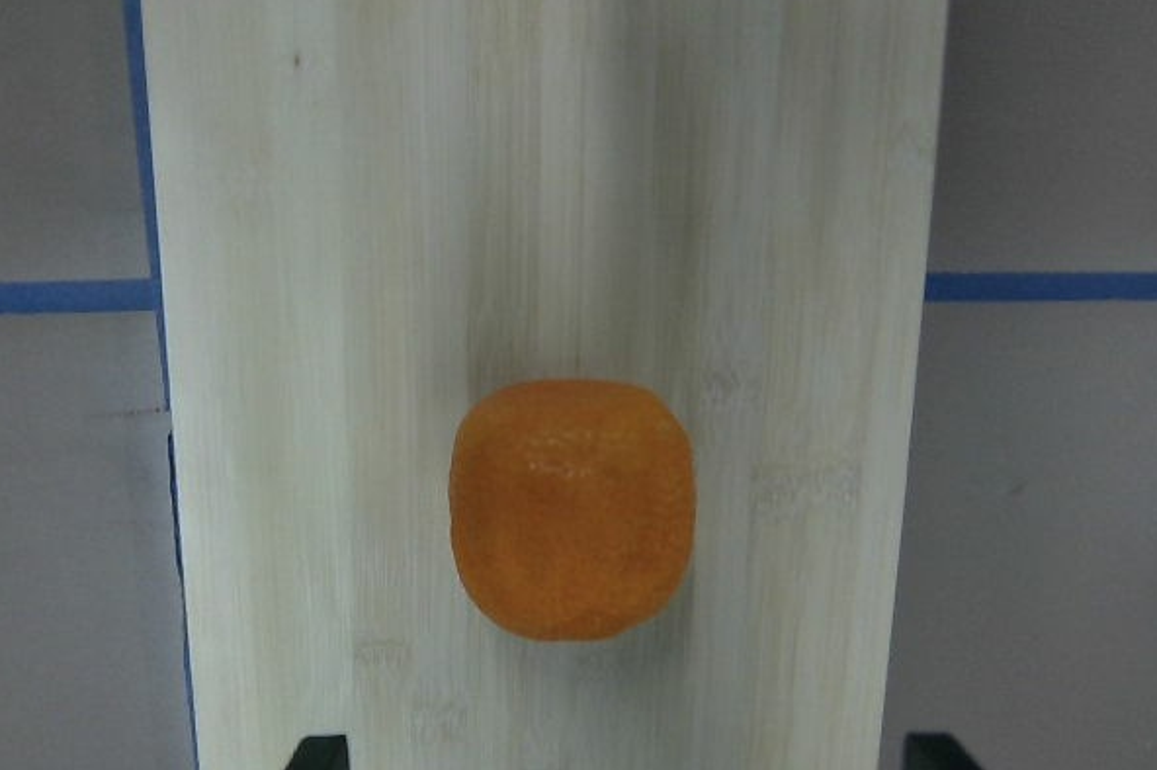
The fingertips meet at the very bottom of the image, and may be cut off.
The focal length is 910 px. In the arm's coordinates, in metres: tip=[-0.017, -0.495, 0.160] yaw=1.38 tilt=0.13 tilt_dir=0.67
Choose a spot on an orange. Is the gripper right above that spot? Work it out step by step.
Orange: at (571, 483)
Spot straight below the gripper: (569, 598)
Error right in the picture ≈ 0.001 m
Error up in the picture ≈ 0.031 m
Picture right, in the arm's axes = (cos(yaw), sin(yaw)) = (cos(1.38), sin(1.38)) = (0.190, 0.982)
Picture up, in the arm's axes = (-sin(yaw), cos(yaw)) = (-0.982, 0.190)
Move = error right × picture right + error up × picture up = 0.001 × (0.190, 0.982) + 0.031 × (-0.982, 0.190) = (-0.030, 0.007) m
Goal = tip + move = (-0.017, -0.495) + (-0.030, 0.007) = (-0.047, -0.488) m
Distance to move = √((-0.030)² + 0.007²) = 0.031 m
Lined up (within 0.02 m)? 0.031 ≥ 0.02, so no
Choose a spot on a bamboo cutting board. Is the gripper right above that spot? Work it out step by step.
Bamboo cutting board: at (446, 184)
Spot straight below the gripper: (569, 598)
Error right in the picture ≈ -0.028 m
Error up in the picture ≈ 0.110 m
Picture right, in the arm's axes = (cos(yaw), sin(yaw)) = (cos(1.38), sin(1.38)) = (0.190, 0.982)
Picture up, in the arm's axes = (-sin(yaw), cos(yaw)) = (-0.982, 0.190)
Move = error right × picture right + error up × picture up = -0.028 × (0.190, 0.982) + 0.110 × (-0.982, 0.190) = (-0.113, -0.007) m
Goal = tip + move = (-0.017, -0.495) + (-0.113, -0.007) = (-0.130, -0.502) m
Distance to move = √((-0.113)² + (-0.007)²) = 0.113 m
Lined up (within 0.02 m)? 0.113 ≥ 0.02, so no
